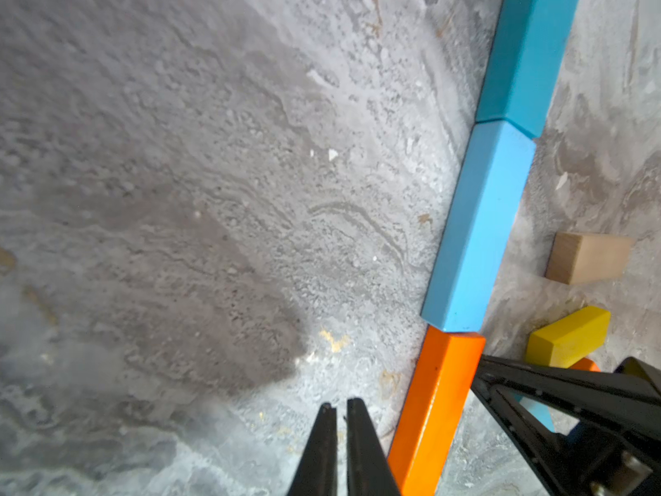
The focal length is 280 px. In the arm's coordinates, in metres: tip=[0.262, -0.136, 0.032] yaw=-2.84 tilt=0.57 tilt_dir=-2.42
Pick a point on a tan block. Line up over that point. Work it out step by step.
Tan block: at (588, 257)
Where the gripper would land: (318, 377)
Error right in the picture ≈ 0.182 m
Error up in the picture ≈ 0.025 m
Picture right, in the arm's axes = (cos(yaw), sin(yaw)) = (cos(-2.84), sin(-2.84)) = (-0.955, -0.297)
Picture up, in the arm's axes = (-sin(yaw), cos(yaw)) = (0.297, -0.955)
Move = error right · picture right + error up · picture up = 0.182 · (-0.955, -0.297) + 0.025 · (0.297, -0.955) = (-0.166, -0.078) m
New position = tip + move = (0.262, -0.136) + (-0.166, -0.078) = (0.096, -0.214) m
Distance to move = √((-0.166)² + (-0.078)²) = 0.183 m
Lined up before moving (within 0.02 m)? 0.183 ≥ 0.02, so no
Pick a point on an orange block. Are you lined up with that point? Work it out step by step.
Orange block: at (437, 407)
Where the gripper would land: (318, 377)
Error right in the picture ≈ 0.054 m
Error up in the picture ≈ -0.027 m
Picture right, in the arm's axes = (cos(yaw), sin(yaw)) = (cos(-2.84), sin(-2.84)) = (-0.955, -0.297)
Picture up, in the arm's axes = (-sin(yaw), cos(yaw)) = (0.297, -0.955)
Move = error right · picture right + error up · picture up = 0.054 · (-0.955, -0.297) + (-0.027) · (0.297, -0.955) = (-0.060, 0.010) m
New position = tip + move = (0.262, -0.136) + (-0.060, 0.010) = (0.202, -0.126) m
Distance to move = √((-0.060)² + 0.010²) = 0.061 m
Lined up (within 0.02 m)? 0.061 ≥ 0.02, so no
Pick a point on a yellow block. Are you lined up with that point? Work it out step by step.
Yellow block: at (569, 337)
Where the gripper would land: (318, 377)
Error right in the picture ≈ 0.182 m
Error up in the picture ≈ -0.028 m (as if seen from straight overhead; perspective puts the point's pixel above the landing spot)
Picture right, in the arm's axes = (cos(yaw), sin(yaw)) = (cos(-2.84), sin(-2.84)) = (-0.955, -0.297)
Picture up, in the arm's axes = (-sin(yaw), cos(yaw)) = (0.297, -0.955)
Move = error right · picture right + error up · picture up = 0.182 · (-0.955, -0.297) + (-0.028) · (0.297, -0.955) = (-0.182, -0.027) m
New position = tip + move = (0.262, -0.136) + (-0.182, -0.027) = (0.080, -0.163) m
Distance to move = √((-0.182)² + (-0.027)²) = 0.184 m
Lined up (within 0.02 m)? 0.184 ≥ 0.02, so no
